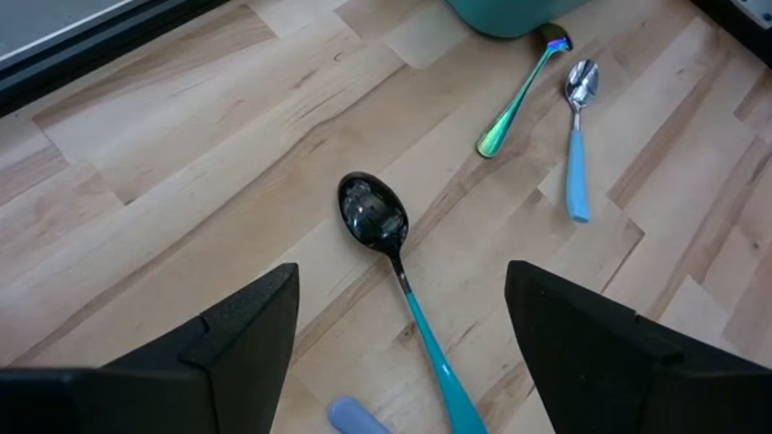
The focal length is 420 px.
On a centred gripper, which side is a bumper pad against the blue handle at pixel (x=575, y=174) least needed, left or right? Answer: Left
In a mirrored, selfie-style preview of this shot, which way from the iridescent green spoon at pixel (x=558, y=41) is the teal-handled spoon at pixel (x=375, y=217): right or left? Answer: Right
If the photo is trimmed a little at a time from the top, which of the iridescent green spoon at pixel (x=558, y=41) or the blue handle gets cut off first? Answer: The iridescent green spoon
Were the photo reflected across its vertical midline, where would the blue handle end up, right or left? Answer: Left
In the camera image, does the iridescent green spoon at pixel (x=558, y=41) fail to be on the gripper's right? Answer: No
